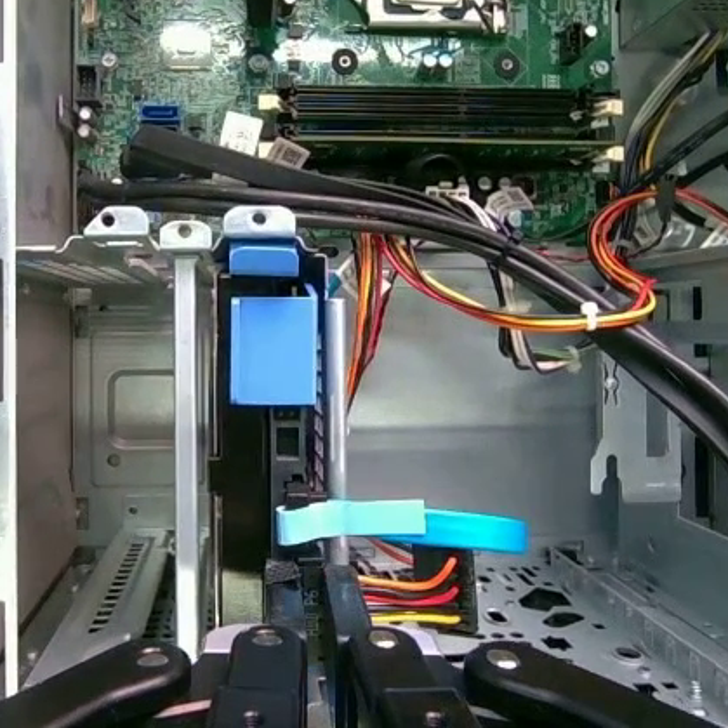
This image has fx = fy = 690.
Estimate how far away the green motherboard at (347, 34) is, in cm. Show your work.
Physical span ≈ 24.5 cm
Edge pixels: (77, 34), (610, 34)
Apparent span = 610 − 77 = 533 px
Distance from the camera = focal length × physical span / apparent span = 690 × 24.5 / 533 = 31.7 cm
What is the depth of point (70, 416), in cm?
30.6
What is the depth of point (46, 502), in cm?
25.6
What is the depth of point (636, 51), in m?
0.326
